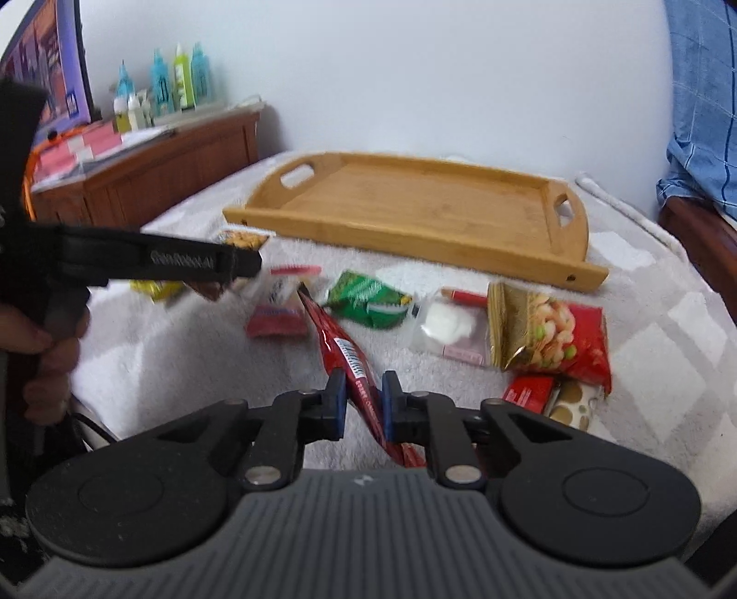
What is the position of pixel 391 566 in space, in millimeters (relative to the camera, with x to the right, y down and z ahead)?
(4, 37, 36)

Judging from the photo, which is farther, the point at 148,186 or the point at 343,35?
the point at 343,35

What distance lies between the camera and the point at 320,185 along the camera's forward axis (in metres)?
0.441

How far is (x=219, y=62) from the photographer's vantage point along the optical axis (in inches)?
28.66

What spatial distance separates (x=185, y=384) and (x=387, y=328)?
0.150 m

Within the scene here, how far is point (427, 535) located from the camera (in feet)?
0.136

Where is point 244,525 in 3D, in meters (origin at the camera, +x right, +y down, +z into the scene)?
(-0.019, 0.036, 0.042)

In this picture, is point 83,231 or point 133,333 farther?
point 133,333

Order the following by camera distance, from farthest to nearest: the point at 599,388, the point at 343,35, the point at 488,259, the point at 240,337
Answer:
1. the point at 343,35
2. the point at 488,259
3. the point at 240,337
4. the point at 599,388

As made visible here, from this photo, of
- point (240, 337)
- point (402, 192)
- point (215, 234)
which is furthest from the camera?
point (402, 192)

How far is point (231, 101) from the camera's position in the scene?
79.3 centimetres

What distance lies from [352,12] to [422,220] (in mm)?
591

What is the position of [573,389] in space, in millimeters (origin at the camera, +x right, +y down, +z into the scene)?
(124, 57, 171)

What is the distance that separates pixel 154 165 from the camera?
494mm

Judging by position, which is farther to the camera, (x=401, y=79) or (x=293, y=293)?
(x=401, y=79)

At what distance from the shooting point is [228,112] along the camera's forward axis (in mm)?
633

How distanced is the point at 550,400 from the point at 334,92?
2.527 ft

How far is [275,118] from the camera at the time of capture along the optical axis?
785mm

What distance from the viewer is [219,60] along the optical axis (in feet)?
2.372

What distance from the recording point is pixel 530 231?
0.325 metres

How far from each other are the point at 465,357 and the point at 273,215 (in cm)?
22.6

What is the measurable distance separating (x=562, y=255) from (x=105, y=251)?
1.056 ft

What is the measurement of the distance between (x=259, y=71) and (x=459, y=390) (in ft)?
2.886
